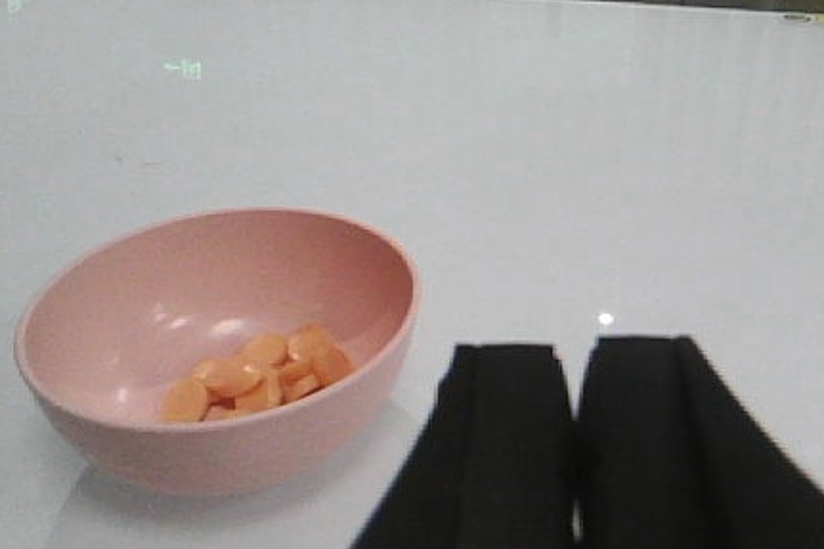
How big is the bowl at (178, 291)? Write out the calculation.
True span ≈ 12.3 cm
Opposite edges: (16, 351), (404, 351)
Span in pixels = 404 - 16 = 388 px
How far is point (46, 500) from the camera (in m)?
0.327
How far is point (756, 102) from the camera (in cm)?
69.2
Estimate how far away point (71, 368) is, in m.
0.328
